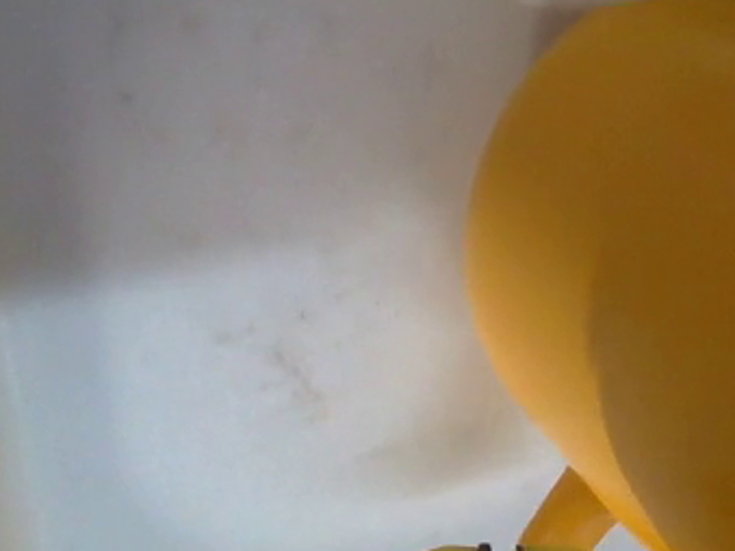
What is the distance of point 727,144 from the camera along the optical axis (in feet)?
0.26

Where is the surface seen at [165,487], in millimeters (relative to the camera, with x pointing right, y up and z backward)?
(-30, -32, -136)

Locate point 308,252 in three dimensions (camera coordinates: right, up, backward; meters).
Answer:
(-0.008, 0.003, -0.129)

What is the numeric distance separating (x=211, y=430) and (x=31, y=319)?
0.03 metres

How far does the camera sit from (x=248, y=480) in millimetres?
141

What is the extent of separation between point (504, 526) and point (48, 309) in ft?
0.31

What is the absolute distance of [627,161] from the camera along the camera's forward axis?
0.09 meters

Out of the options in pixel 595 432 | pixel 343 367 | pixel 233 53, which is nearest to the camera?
pixel 595 432

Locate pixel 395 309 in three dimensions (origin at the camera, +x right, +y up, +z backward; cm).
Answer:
(0.5, -0.5, -13.8)

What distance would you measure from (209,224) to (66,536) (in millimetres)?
52

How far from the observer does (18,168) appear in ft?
0.37

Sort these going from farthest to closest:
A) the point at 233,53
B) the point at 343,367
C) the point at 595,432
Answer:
1. the point at 343,367
2. the point at 233,53
3. the point at 595,432

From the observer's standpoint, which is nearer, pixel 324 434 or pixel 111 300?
pixel 111 300

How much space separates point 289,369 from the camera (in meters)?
0.14

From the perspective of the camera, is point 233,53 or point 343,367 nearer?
point 233,53

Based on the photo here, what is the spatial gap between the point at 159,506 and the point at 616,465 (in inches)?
3.01

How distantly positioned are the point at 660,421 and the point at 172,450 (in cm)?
8.0

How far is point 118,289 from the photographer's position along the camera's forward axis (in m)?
0.12

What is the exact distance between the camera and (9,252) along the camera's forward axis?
0.379 feet

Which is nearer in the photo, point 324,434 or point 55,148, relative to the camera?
point 55,148

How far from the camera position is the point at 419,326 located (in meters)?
0.14

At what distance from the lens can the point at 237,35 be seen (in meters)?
0.11

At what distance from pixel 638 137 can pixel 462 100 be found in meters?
0.04
